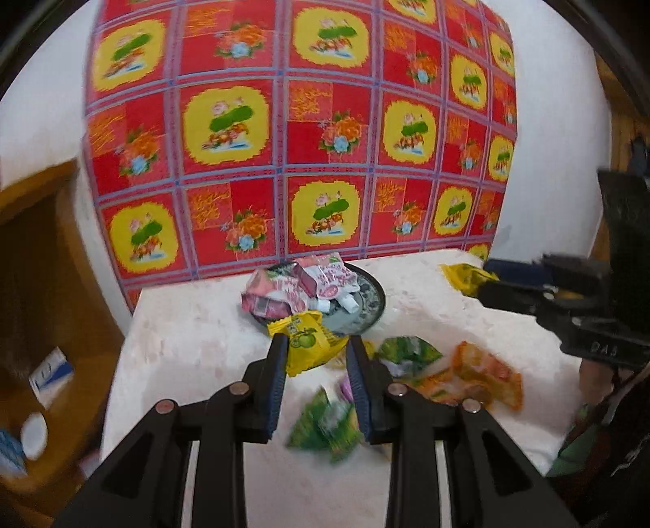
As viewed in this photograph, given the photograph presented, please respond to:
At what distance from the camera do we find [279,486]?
13.6 cm

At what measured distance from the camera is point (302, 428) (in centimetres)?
16.3

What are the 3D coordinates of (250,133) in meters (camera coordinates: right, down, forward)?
(-0.087, -0.196, 0.287)

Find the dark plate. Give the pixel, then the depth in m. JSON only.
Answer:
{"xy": [372, 303], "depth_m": 0.311}

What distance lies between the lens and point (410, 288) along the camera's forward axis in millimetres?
361

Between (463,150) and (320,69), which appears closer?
(320,69)

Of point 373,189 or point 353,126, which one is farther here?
point 373,189

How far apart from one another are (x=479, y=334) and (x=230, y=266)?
388 mm

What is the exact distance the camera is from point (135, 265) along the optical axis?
32.9 centimetres

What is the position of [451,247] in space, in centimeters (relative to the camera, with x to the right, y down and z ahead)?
(32.7, -7.2, 52.5)

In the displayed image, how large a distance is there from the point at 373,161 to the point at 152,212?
35.2 centimetres

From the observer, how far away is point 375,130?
33.3 centimetres

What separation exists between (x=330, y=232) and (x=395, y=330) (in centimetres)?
20.2

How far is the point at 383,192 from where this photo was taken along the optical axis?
1.306 feet

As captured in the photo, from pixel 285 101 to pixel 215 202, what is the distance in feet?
0.573

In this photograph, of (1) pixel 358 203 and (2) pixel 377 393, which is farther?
(1) pixel 358 203

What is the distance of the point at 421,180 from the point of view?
1.328 ft

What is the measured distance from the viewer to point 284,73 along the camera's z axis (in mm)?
250

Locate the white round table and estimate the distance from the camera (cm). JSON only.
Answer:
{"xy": [195, 332], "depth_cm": 26.9}
